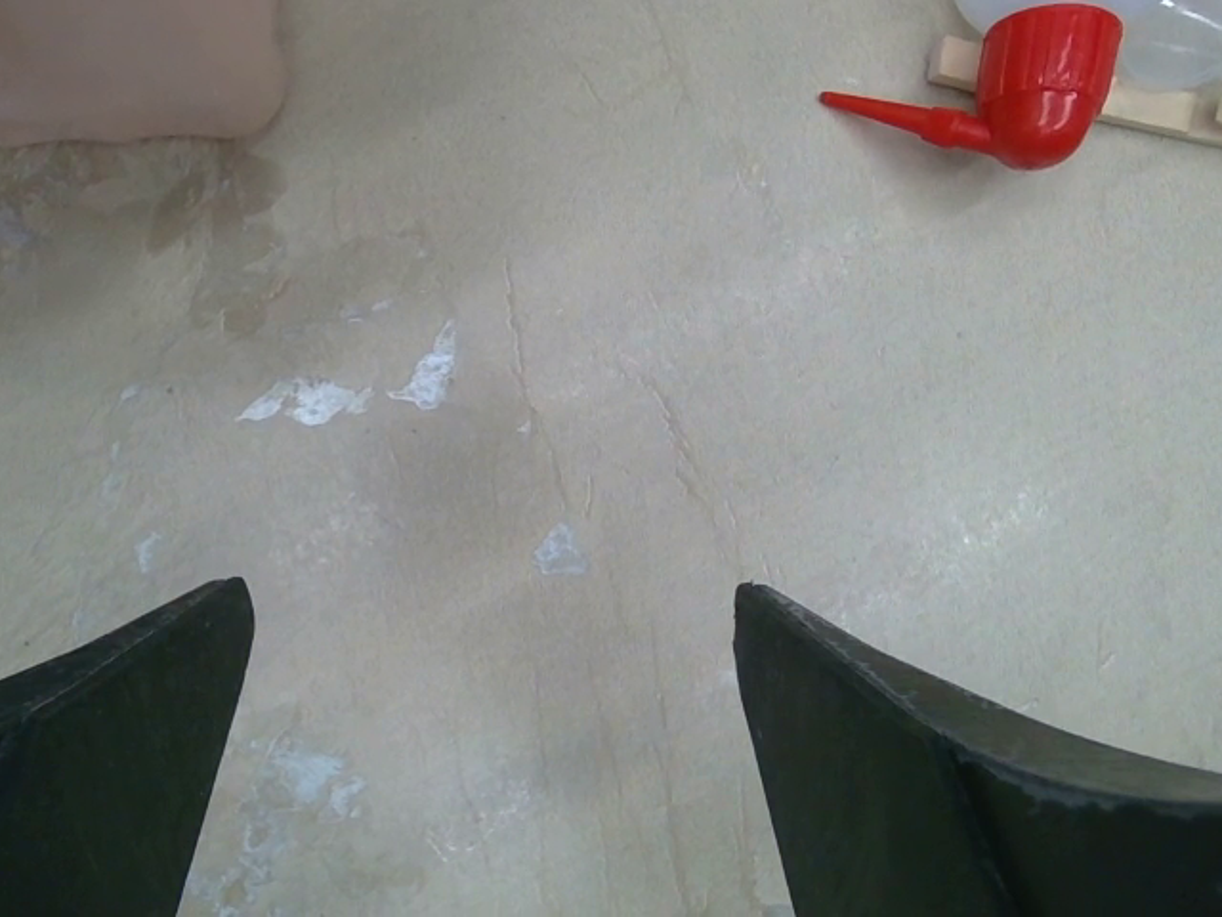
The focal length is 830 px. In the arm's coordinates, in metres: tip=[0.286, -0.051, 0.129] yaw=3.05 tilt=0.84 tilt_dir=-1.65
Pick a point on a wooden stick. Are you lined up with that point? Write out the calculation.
Wooden stick: at (1179, 115)
Where the gripper would land if it went straight down: (509, 538)
Offset right in the picture ≈ 0.211 m
Offset up in the picture ≈ 0.137 m
Picture right, in the arm's axes = (cos(yaw), sin(yaw)) = (cos(3.05), sin(3.05)) = (-0.996, 0.091)
Picture up, in the arm's axes = (-sin(yaw), cos(yaw)) = (-0.091, -0.996)
Move = offset right × picture right + offset up × picture up = 0.211 × (-0.996, 0.091) + 0.137 × (-0.091, -0.996) = (-0.223, -0.117) m
New position = tip + move = (0.286, -0.051) + (-0.223, -0.117) = (0.063, -0.168) m
Distance to move = √((-0.223)² + (-0.117)²) = 0.252 m
Lined up (within 0.02 m)? 0.252 ≥ 0.02, so no
